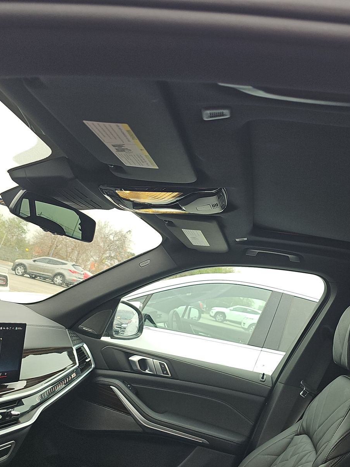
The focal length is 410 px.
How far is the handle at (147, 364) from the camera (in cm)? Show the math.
Opposite edges: (129, 361), (169, 370)
Physical size ≈ 16.7 cm
Apparent size = √((169 - 129)² + (370 - 361)²) = 41 px
Depth = focal length × physical size / apparent size = 410 × 16.7 / 41 = 167.0 cm
